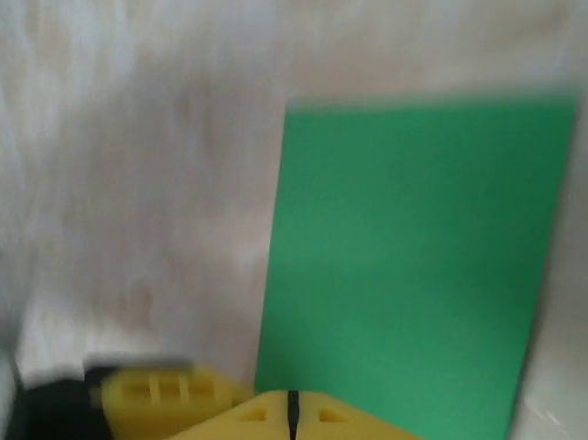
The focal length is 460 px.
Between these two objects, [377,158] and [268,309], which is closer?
[377,158]

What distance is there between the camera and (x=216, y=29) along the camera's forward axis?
0.662 feet

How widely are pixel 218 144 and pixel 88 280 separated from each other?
0.151 meters

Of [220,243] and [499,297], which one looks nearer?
[499,297]

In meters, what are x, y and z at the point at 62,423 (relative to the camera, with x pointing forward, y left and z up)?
(0.139, 0.073, -0.064)

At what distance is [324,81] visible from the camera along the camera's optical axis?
158mm

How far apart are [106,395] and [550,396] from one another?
0.131 m

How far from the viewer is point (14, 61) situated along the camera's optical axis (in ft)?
1.330

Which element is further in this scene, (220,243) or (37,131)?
(37,131)

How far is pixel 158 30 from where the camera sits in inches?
9.26

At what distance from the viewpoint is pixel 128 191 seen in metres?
0.253

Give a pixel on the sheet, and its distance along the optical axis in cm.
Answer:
(420, 264), 13.1 cm

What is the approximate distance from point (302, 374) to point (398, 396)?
39mm

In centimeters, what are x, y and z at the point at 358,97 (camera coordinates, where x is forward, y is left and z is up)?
(14.8, -2.1, 3.9)

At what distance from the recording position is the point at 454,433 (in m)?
0.122

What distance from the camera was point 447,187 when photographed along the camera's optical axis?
12.6 cm

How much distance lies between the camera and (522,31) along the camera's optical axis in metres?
0.115

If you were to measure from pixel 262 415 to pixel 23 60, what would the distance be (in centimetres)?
41.6
